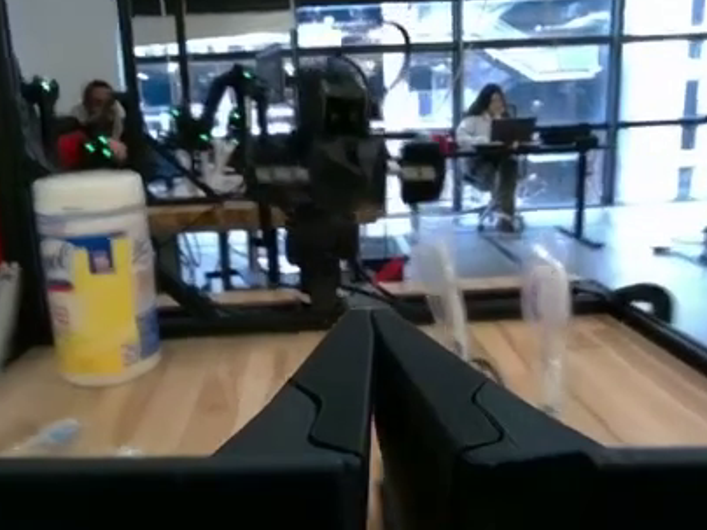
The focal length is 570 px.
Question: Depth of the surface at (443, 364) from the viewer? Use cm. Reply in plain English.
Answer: Maybe 8.2 cm.

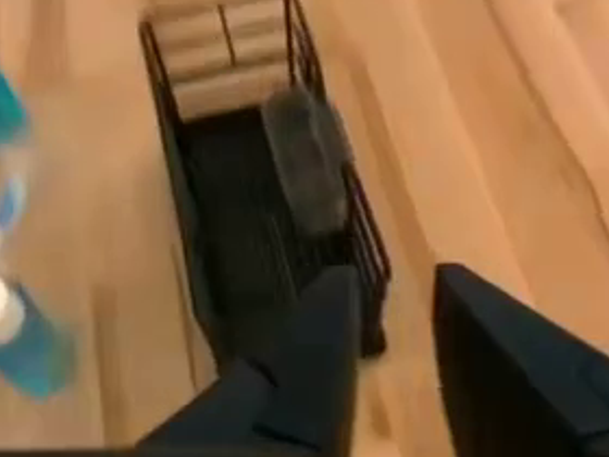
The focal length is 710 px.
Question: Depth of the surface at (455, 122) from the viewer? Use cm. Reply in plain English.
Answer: Maybe 40.2 cm.

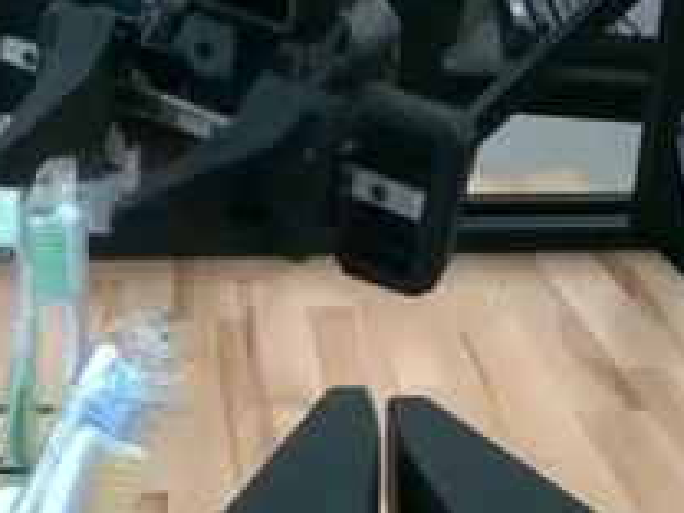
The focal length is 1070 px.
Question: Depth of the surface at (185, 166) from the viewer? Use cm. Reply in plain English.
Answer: Maybe 31.0 cm.

